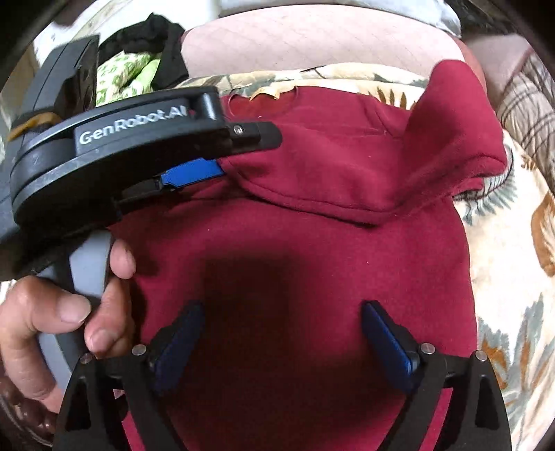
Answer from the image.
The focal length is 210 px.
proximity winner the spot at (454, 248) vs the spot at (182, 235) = spot at (454, 248)
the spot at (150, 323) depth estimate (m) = 0.107
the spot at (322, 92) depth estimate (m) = 0.236
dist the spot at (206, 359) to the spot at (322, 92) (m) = 0.320
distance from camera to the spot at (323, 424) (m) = 0.072
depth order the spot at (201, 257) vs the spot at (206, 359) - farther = spot at (201, 257)
